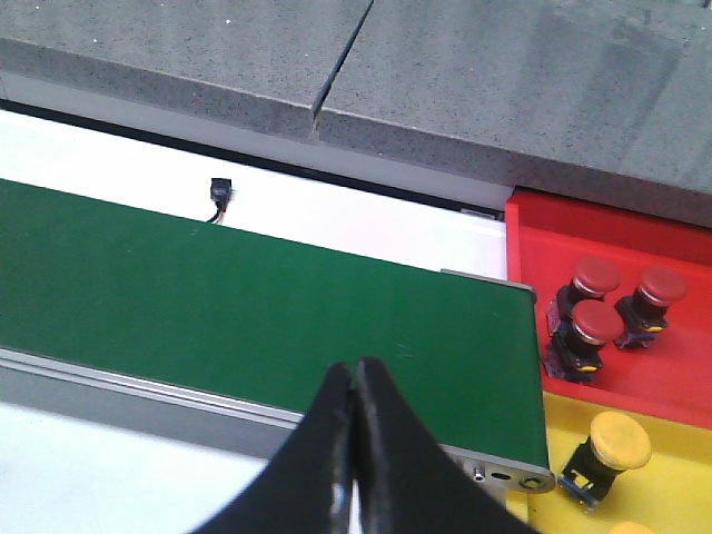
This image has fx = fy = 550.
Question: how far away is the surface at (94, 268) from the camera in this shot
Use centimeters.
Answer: Close to 39.8cm.

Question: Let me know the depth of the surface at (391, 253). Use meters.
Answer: It's about 0.553m away.

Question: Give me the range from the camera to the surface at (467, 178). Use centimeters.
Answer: Close to 58.5cm.

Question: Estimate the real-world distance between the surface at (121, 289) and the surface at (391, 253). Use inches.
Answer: The distance is about 10.3in.

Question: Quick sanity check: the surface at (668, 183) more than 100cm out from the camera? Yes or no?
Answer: no

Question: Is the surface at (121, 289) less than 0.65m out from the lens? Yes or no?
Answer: yes

